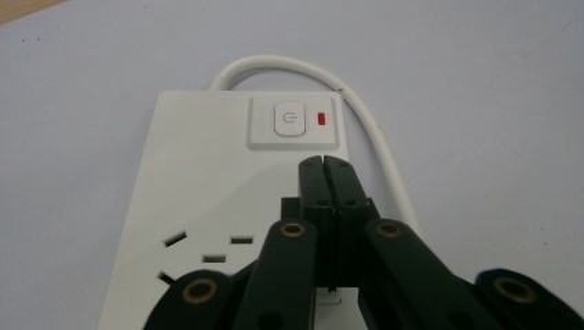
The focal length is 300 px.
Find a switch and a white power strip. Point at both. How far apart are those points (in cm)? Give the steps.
Switch: pixel (288, 110), depth ~ 13.0 cm
White power strip: pixel (232, 139), depth ~ 12.4 cm
Offset in the image plane ~ 2.7 cm
Depth offset = 13.0 - 12.4 = 0.6 cm
Total distance = sqrt(offset in the image plane**2 + depth offset**2) = sqrt(2.7**2 + 0.6**2) = 2.8 cm
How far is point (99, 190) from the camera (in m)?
0.139
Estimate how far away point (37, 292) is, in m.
0.117
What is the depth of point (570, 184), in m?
0.148
